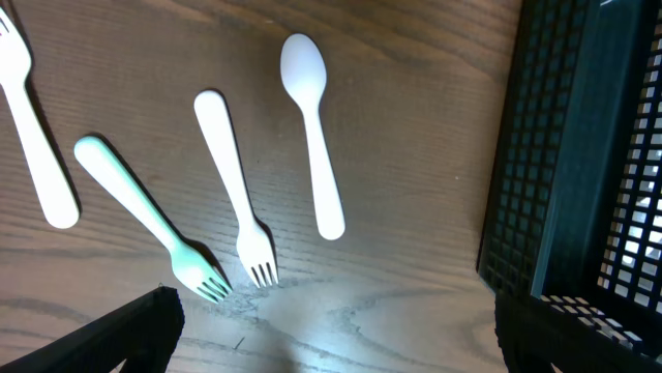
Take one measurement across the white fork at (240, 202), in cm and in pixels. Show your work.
Actual size ≈ 16.0 cm
Endpoints: (207, 91), (266, 285)
Size in pixels = √((266 - 207)² + (285 - 91)²) = 203 px
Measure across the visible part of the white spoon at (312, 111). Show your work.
Actual size ≈ 16.0 cm
Endpoints: (294, 34), (342, 233)
Size in pixels = √((342 - 294)² + (233 - 34)²) = 205 px
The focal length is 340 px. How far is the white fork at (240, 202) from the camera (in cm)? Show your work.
Distance from the camera = focal length × actual size / size in pixels = 340 × 16.0 / 203 = 26.8 cm
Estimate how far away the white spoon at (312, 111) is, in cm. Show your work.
Distance from the camera = focal length × actual size / size in pixels = 340 × 16.0 / 205 = 26.5 cm
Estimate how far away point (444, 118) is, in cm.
27.6
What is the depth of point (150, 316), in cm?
8.2
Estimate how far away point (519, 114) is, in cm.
25.7
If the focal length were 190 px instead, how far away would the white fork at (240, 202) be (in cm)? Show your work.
Distance from the camera = focal length × actual size / size in pixels = 190 × 16.0 / 203 = 15.0 cm
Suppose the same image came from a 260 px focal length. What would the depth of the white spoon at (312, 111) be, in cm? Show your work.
Distance from the camera = focal length × actual size / size in pixels = 260 × 16.0 / 205 = 20.3 cm
